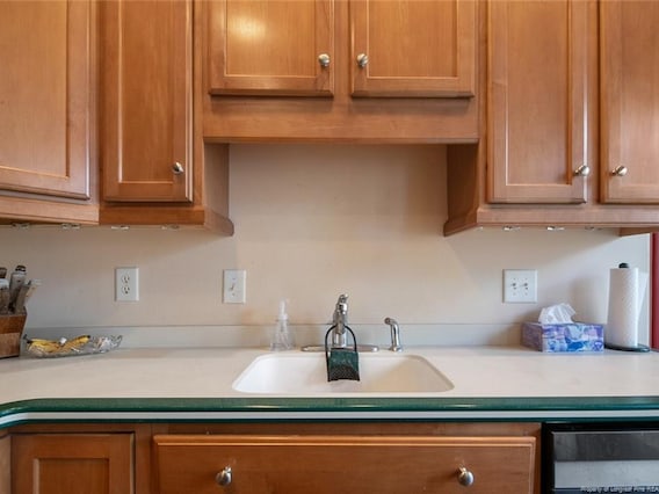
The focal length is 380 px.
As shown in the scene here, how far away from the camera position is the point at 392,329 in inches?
52.4

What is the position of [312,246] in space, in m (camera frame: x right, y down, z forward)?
(-0.06, 0.00, 1.42)

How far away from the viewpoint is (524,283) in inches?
55.8

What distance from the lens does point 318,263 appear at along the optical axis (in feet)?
4.66

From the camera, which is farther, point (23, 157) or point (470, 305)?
point (470, 305)

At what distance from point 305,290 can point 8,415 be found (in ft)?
2.84

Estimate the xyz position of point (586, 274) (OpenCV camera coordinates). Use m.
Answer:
(0.97, 0.10, 1.43)

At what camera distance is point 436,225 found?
1.42 m

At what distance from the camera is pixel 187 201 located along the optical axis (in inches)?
42.5

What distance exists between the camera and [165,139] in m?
1.07

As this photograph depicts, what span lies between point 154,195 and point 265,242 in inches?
17.7

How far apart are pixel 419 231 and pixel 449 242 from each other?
4.7 inches

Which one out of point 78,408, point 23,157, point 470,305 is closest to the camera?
point 78,408

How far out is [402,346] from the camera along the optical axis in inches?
53.8

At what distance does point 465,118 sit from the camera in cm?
109

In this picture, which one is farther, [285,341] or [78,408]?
[285,341]

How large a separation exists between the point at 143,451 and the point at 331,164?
104 centimetres

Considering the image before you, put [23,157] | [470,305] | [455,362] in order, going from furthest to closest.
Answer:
[470,305] > [455,362] > [23,157]

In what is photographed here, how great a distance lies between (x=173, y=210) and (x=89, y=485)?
67cm

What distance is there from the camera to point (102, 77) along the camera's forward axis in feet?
3.53

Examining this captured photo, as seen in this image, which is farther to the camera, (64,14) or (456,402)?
(64,14)

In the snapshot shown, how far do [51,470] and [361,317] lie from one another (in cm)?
95

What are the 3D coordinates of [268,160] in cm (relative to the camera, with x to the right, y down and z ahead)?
(-23, -32, 142)
